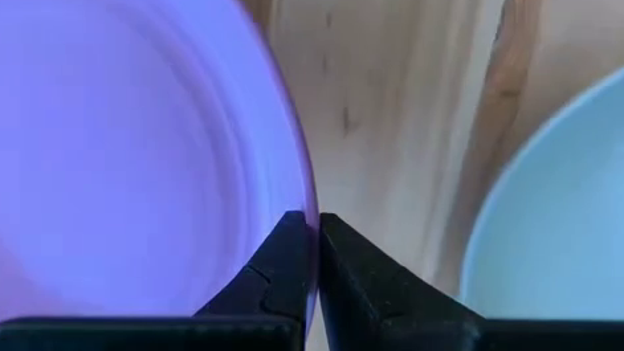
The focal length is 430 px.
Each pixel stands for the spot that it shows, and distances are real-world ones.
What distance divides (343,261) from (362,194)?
0.12 meters

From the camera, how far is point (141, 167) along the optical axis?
0.13 m

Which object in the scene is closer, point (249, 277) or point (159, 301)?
point (249, 277)

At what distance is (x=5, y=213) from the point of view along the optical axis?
0.499 ft

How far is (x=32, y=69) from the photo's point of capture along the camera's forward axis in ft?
0.43

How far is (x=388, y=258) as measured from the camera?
81 mm

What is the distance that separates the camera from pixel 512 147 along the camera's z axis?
18.7 centimetres

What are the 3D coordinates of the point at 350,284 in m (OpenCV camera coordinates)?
(0.006, 0.018, 0.074)

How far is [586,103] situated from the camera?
16.3 centimetres

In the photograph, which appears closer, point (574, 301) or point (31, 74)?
point (31, 74)

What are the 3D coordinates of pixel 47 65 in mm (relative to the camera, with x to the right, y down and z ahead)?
(-86, -36, 130)

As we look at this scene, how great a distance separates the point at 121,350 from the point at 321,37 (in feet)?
0.52

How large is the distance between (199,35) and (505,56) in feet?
0.41

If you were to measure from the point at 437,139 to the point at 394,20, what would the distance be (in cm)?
5.3

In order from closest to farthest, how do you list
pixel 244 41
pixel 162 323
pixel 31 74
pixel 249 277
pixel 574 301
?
pixel 162 323
pixel 249 277
pixel 244 41
pixel 31 74
pixel 574 301

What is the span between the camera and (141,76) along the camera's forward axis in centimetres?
12.3

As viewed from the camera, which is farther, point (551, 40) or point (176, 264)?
point (551, 40)

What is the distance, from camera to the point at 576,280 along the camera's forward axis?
0.658 ft

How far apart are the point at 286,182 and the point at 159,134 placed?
0.05 m

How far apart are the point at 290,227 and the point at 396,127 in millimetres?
105

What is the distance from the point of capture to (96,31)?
0.399 ft

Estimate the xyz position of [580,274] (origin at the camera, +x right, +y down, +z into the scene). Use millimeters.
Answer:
(118, 44, 200)

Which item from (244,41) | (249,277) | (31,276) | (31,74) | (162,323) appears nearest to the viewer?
(162,323)
